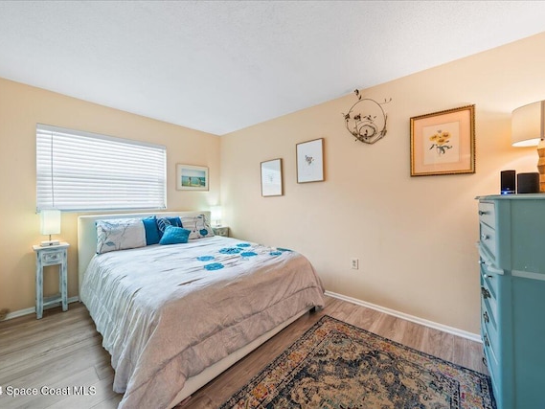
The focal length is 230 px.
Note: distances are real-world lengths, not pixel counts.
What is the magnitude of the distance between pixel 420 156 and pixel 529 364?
1690mm

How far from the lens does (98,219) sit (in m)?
2.78

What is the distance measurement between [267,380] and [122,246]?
2.18 meters

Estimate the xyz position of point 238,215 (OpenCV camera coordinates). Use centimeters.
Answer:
(-60, 19, 404)

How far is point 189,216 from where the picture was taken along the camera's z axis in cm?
347

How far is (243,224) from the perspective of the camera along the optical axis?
396cm

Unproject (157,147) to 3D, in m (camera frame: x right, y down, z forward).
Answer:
(-1.76, -0.88, 3.46)

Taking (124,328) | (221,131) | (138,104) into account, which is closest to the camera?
(124,328)

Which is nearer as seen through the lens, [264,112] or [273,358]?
[273,358]

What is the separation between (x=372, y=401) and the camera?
134cm

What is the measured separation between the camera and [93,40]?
177 cm

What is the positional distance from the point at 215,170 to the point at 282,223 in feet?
5.85

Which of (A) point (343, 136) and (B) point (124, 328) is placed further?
(A) point (343, 136)

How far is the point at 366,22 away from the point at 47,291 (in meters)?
4.03

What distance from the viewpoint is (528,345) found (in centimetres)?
105

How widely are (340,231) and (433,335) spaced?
1277 millimetres

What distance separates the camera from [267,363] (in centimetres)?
166

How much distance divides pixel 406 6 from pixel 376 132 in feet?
3.76

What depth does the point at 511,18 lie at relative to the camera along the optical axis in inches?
61.6

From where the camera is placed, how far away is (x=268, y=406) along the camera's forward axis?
132 centimetres

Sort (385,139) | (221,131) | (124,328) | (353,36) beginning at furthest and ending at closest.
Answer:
(221,131), (385,139), (353,36), (124,328)

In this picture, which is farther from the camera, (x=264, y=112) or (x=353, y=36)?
(x=264, y=112)

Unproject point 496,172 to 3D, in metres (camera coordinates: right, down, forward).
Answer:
(1.84, -0.26, 1.85)
